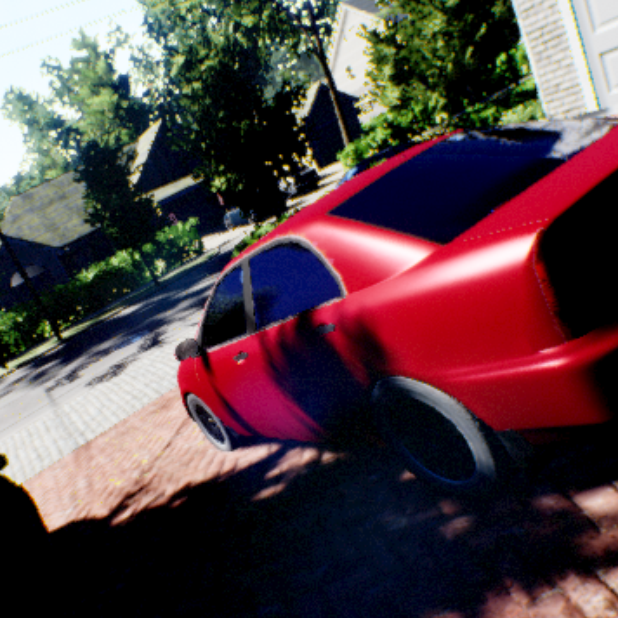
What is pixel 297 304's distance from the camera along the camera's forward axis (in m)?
3.24

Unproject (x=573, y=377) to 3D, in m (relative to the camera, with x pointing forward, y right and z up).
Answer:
(2.07, 0.88, -0.24)

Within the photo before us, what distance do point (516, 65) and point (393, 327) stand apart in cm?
4134

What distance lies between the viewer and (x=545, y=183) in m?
2.46

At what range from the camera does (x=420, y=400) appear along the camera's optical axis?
2638 millimetres

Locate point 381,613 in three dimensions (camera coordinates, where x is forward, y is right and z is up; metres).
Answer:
(2.34, 0.29, -1.27)

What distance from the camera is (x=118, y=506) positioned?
535 cm

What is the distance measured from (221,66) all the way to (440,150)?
11.6m

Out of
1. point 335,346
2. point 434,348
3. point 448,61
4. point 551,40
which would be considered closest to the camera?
point 434,348

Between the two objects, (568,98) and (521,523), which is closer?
(521,523)

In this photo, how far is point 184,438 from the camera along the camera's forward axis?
6625 millimetres

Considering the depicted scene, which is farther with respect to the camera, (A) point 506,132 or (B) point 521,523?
(A) point 506,132

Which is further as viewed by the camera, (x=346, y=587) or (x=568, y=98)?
(x=568, y=98)

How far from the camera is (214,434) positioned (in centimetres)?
539

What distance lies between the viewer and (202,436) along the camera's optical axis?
6.29 meters

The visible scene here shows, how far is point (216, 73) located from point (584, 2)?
24.4 ft

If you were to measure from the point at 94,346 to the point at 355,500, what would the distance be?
16.0 meters

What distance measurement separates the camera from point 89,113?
217 ft

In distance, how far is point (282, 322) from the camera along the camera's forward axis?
11.2 feet

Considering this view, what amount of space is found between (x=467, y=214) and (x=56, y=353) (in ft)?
64.6

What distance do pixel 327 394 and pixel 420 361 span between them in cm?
87

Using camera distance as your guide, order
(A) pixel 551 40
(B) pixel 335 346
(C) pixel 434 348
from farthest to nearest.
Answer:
(A) pixel 551 40
(B) pixel 335 346
(C) pixel 434 348

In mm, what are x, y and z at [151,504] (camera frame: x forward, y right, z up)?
(4893, -1459, -1808)
